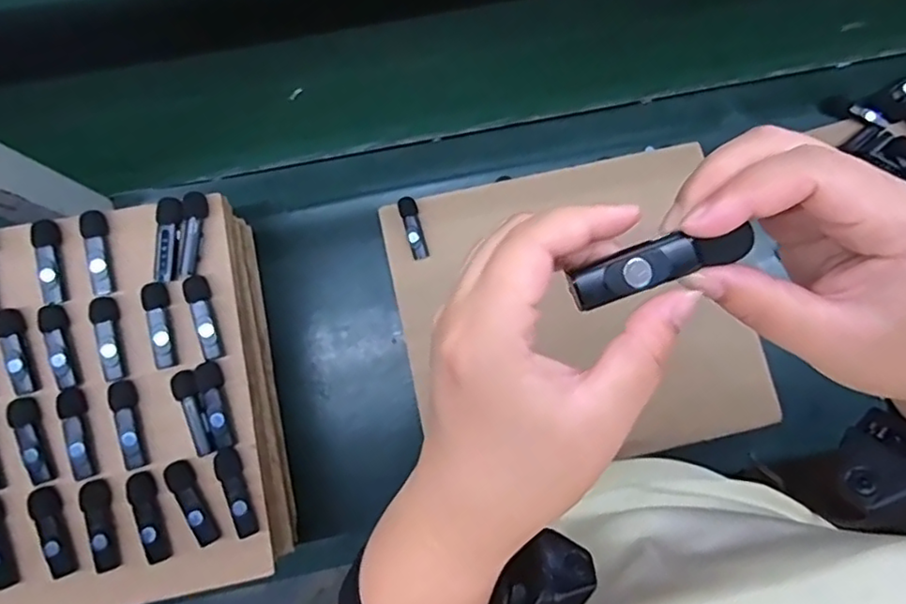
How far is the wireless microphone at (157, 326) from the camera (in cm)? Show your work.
Edge pixels: (152, 282), (169, 368)
True size parallel to the image plane ≈ 6.8 cm
Size in pixels = √((169 - 152)² + (368 - 282)²) = 88 px
Focal length ≈ 610 px
Distance from the camera = focal length × true size / size in pixels = 610 × 6.8 / 88 = 47.1 cm
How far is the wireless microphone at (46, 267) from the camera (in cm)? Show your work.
Edge pixels: (44, 219), (53, 304)
True size parallel to the image plane ≈ 6.6 cm
Size in pixels = √((53 - 44)² + (304 - 219)²) = 85 px
Distance from the camera = focal length × true size / size in pixels = 610 × 6.6 / 85 = 47.4 cm
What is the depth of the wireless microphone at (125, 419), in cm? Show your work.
Edge pixels: (120, 381), (135, 469)
True size parallel to the image plane ≈ 6.8 cm
Size in pixels = √((135 - 120)² + (469 - 381)²) = 89 px
Distance from the camera = focal length × true size / size in pixels = 610 × 6.8 / 89 = 46.6 cm
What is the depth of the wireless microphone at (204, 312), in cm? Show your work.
Edge pixels: (191, 275), (219, 359)
True size parallel to the image plane ≈ 6.9 cm
Size in pixels = √((219 - 191)² + (359 - 275)²) = 89 px
Distance from the camera = focal length × true size / size in pixels = 610 × 6.9 / 89 = 47.3 cm
